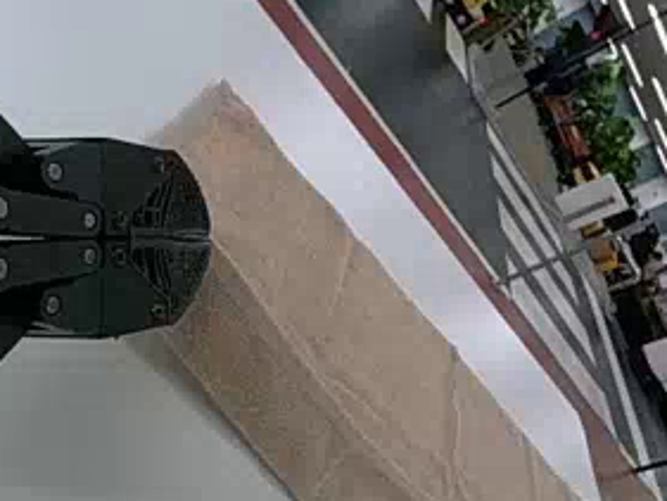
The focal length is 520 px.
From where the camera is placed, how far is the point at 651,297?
7807 mm

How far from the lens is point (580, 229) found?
25.604 feet

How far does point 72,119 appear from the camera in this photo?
0.344m

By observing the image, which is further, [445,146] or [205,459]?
[445,146]

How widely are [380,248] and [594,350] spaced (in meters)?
6.065

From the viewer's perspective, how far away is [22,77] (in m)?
0.327

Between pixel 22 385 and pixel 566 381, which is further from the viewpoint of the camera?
pixel 566 381

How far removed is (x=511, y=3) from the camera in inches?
313.01

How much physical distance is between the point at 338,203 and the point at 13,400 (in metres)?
0.369

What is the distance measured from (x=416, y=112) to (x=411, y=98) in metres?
0.170

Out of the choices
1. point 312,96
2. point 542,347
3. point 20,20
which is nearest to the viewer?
point 20,20

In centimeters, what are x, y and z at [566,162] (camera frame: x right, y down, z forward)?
(408.0, -153.9, 862.2)

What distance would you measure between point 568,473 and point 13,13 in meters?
0.873

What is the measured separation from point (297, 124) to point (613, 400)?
607.1 centimetres

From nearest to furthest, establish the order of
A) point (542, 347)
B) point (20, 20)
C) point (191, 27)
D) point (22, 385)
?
point (22, 385) → point (20, 20) → point (191, 27) → point (542, 347)

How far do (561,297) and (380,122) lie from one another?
3.356m

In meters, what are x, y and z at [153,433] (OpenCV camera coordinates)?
(-0.102, 0.104, 0.305)

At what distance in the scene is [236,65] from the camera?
0.515 meters

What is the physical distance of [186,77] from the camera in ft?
1.486

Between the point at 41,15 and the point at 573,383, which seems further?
the point at 573,383

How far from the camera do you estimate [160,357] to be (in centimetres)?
32.9

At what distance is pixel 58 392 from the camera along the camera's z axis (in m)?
0.275

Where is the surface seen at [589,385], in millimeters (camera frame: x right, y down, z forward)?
(2539, 1345, 4887)
